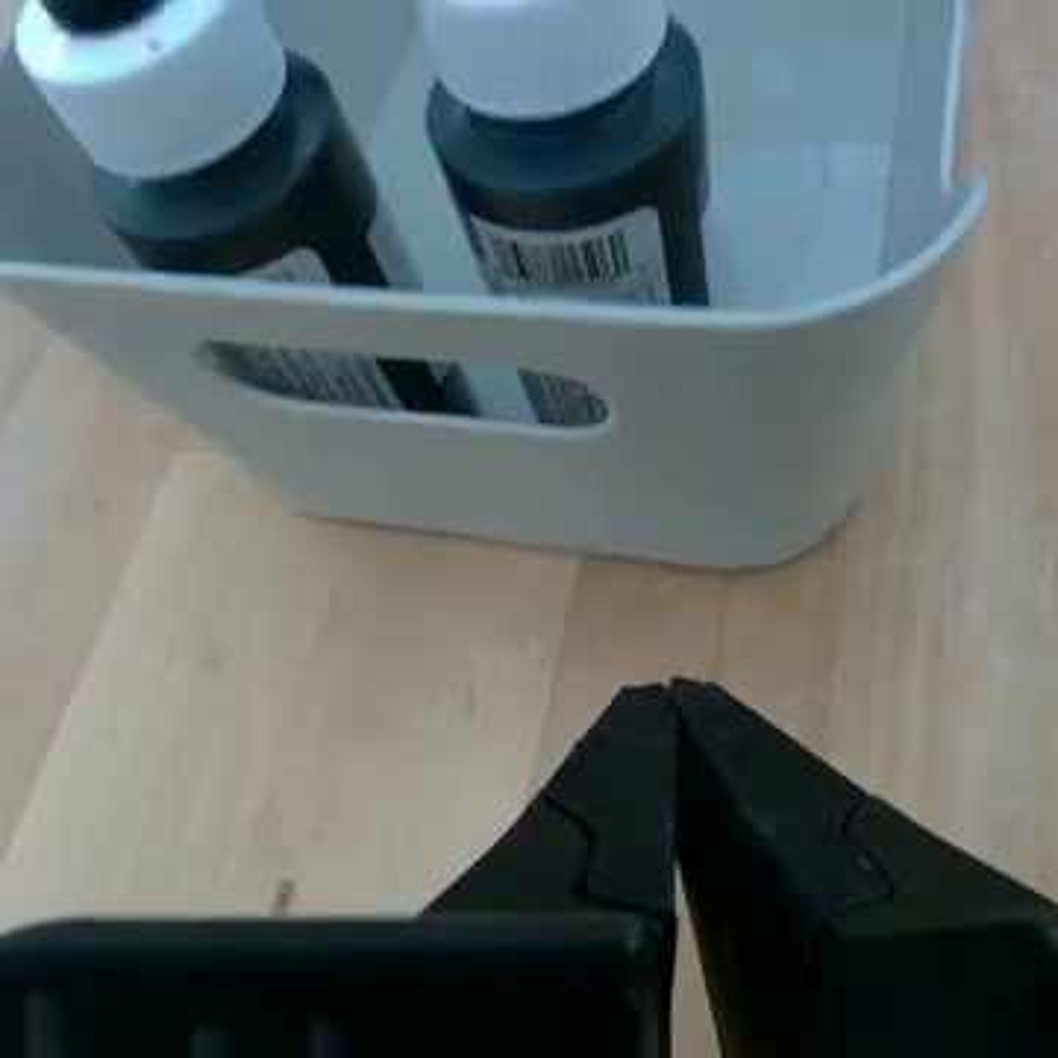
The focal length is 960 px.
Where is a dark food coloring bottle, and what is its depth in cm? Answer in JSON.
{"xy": [568, 107], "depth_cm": 10.5}
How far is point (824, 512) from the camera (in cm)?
15.0
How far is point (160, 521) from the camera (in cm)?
19.8
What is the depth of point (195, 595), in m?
0.188
